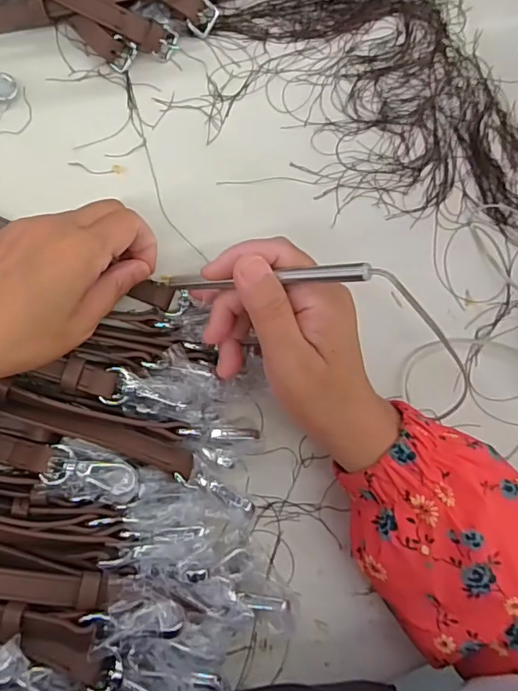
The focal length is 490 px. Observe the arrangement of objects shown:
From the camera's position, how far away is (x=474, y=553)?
0.285 m

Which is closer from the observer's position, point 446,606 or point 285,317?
point 285,317

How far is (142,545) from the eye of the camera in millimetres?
301

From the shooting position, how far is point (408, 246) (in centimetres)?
37.1

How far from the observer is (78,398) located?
0.945 ft

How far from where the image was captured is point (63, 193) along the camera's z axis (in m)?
0.305

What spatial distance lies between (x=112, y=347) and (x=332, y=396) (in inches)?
5.27

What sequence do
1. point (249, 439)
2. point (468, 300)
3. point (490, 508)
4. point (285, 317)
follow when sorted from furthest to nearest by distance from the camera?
point (468, 300), point (249, 439), point (490, 508), point (285, 317)

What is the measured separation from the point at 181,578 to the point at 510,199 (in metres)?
0.338

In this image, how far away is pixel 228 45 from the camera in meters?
0.335

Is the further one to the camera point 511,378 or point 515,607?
point 511,378

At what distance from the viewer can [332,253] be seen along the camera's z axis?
1.153 feet

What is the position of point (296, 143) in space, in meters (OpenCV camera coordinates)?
(0.025, -0.149, 0.349)

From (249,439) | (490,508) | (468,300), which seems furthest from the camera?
(468,300)

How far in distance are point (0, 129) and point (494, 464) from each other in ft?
1.198

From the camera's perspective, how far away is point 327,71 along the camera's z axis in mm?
353

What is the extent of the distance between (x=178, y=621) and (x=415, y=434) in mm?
162

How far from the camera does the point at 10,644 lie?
9.93 inches

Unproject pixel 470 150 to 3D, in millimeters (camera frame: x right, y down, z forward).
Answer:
(151, -147, 376)

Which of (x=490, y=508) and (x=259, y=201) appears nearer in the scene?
(x=490, y=508)

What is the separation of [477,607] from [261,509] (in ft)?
0.396

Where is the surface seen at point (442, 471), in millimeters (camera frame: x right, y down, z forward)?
(94, 63, 296)

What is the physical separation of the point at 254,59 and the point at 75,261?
8.49 inches
